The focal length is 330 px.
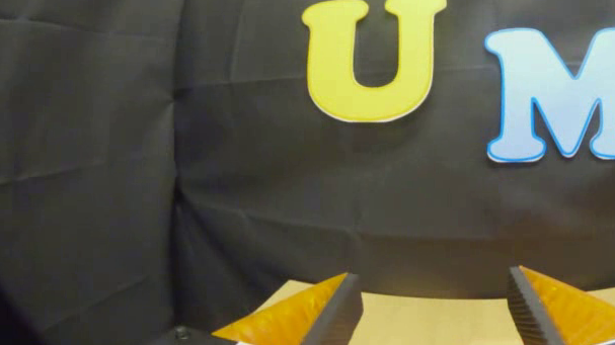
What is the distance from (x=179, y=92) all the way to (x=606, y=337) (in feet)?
3.882

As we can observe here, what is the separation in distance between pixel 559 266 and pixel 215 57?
1169mm

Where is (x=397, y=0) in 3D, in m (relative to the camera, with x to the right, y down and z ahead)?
(0.200, -0.499, 0.699)

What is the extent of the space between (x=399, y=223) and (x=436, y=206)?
9.5 cm

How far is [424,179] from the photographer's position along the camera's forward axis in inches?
26.80

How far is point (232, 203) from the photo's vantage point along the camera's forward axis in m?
0.956

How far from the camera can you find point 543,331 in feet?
0.251

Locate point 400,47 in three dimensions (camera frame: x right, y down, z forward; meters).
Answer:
(0.209, -0.341, 0.697)

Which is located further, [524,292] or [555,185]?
[555,185]

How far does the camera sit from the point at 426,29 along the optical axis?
66.4cm

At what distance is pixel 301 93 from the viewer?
0.823 m

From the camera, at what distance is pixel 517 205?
57.8 centimetres

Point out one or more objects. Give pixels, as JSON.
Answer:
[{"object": "booth wall", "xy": [89, 110]}]

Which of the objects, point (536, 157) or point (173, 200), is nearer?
point (536, 157)

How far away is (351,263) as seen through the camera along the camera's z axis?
784mm

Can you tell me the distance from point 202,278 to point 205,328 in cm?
24.5

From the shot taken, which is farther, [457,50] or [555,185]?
[457,50]

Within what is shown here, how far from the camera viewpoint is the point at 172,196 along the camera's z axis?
1059 millimetres
